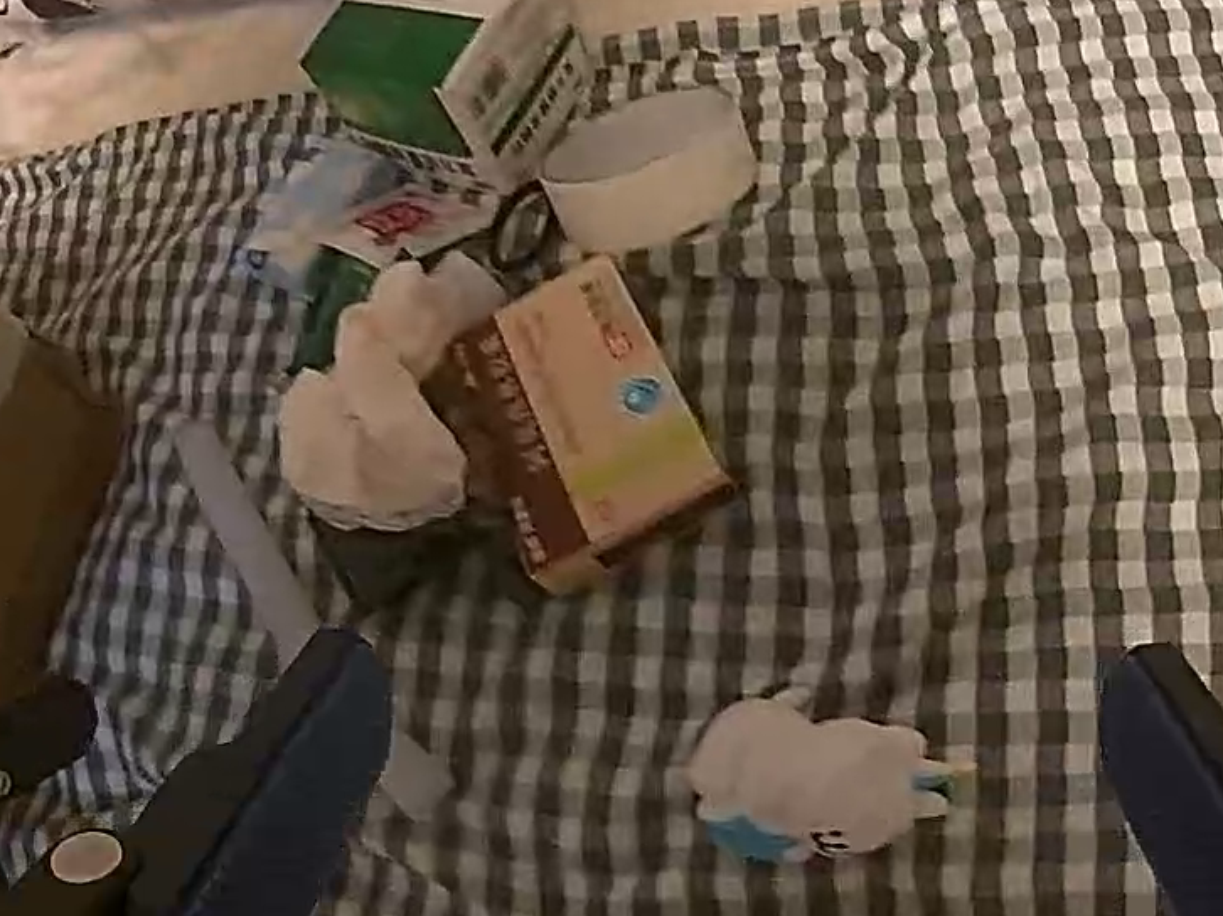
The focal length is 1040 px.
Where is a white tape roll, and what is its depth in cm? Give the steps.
Location: (642, 174)
Opposite edges: (555, 209), (745, 133)
Size in pixels = √((745 - 555)² + (209 - 133)²) = 205 px
True size ≈ 8.2 cm
Depth = focal length · true size / size in pixels = 1040 · 8.2 / 205 = 41.6 cm
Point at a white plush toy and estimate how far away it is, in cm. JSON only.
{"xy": [848, 766], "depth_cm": 30.4}
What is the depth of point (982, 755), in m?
0.298
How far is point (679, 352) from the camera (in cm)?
38.5
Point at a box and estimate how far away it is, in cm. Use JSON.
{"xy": [455, 59], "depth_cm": 39.5}
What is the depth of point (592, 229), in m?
0.407
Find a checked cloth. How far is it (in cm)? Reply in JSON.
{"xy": [1213, 310], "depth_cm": 34.7}
